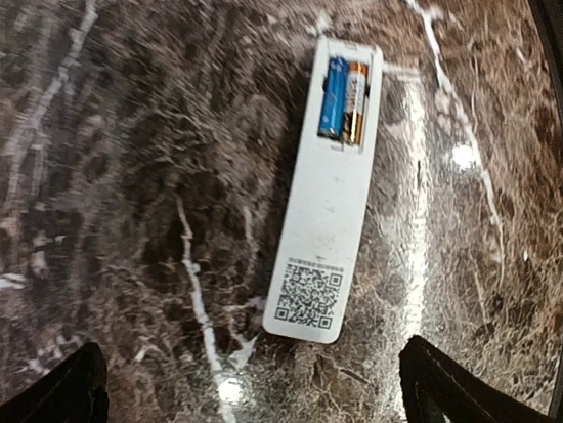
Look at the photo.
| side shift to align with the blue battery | 3.7 cm right |
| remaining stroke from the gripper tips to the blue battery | 9.6 cm |
